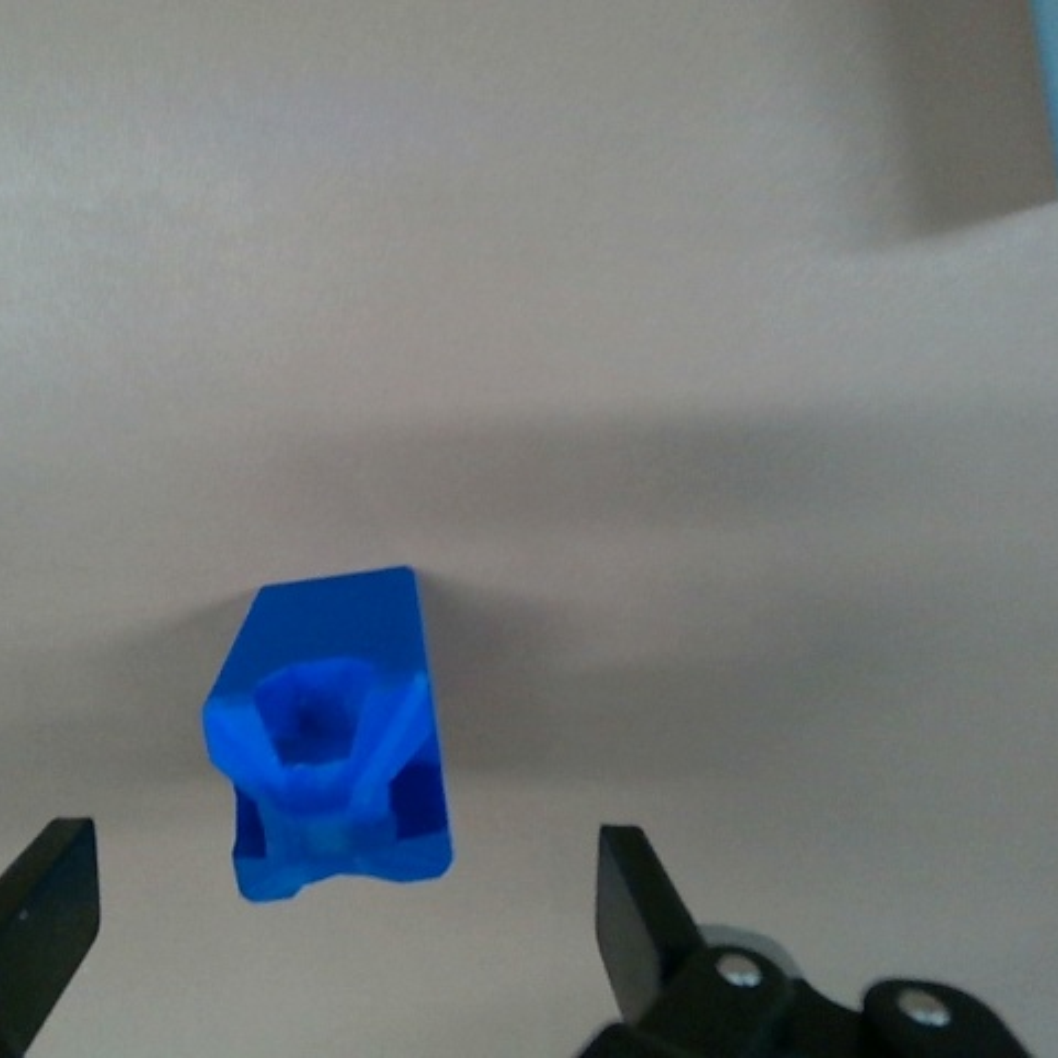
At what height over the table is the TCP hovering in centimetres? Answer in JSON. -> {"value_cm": 9.1}
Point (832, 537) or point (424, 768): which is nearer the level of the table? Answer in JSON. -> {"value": "point (832, 537)"}
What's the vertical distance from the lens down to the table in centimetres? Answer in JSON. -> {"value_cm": 23.1}
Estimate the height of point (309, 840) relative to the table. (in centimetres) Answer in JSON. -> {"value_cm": 8.5}
